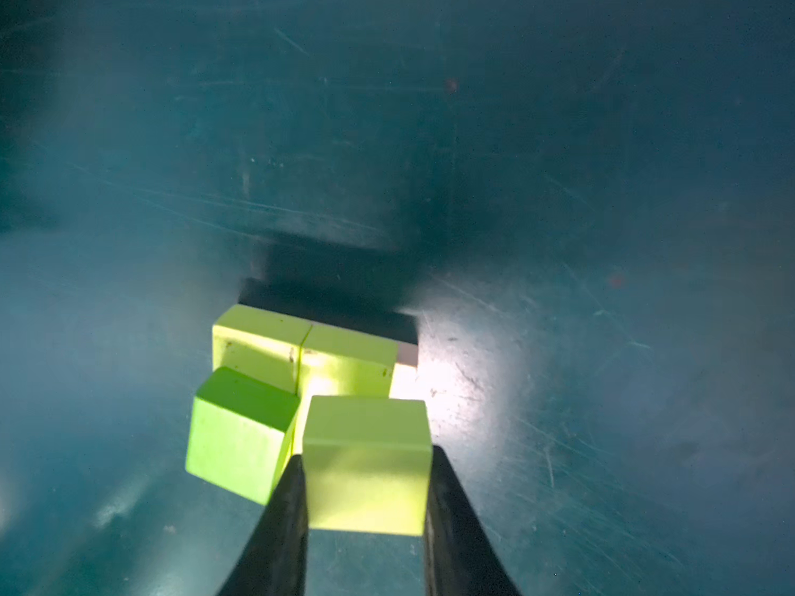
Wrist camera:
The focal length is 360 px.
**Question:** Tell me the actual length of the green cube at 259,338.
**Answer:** 3.0 centimeters

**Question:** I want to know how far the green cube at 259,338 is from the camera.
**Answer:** 11.3 centimeters

